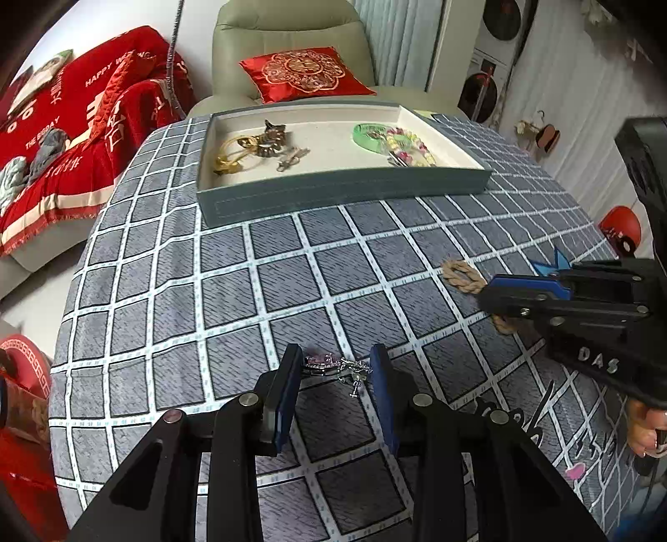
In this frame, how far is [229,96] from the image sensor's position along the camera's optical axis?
0.614m

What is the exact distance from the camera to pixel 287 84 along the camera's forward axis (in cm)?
65.2

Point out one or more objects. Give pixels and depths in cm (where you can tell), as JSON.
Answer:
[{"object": "bead bracelet", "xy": [394, 143]}, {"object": "red cushion", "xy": [304, 73], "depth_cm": 67.1}, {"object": "grey jewelry tray", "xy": [342, 196], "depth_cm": 19.8}, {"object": "grey checked cloth", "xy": [250, 292], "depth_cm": 15.0}]

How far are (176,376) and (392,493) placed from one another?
12.7 cm

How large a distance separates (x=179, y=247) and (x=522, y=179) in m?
0.471

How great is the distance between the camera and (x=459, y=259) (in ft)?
0.601

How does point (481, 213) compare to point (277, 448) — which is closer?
point (277, 448)

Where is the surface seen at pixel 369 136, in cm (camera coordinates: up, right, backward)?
(17.6, 3.9, -26.7)

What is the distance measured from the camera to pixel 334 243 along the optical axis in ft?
0.589

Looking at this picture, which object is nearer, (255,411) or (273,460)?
(255,411)

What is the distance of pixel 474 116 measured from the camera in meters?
1.236

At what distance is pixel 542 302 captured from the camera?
0.343 ft

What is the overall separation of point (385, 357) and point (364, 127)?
0.289m

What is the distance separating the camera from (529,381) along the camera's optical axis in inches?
5.06

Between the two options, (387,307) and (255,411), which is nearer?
(255,411)

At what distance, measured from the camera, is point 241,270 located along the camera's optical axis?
0.159 m

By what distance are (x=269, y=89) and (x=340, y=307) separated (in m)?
0.882

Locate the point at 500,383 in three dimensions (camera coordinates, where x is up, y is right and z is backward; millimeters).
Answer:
(-61, 101, -128)
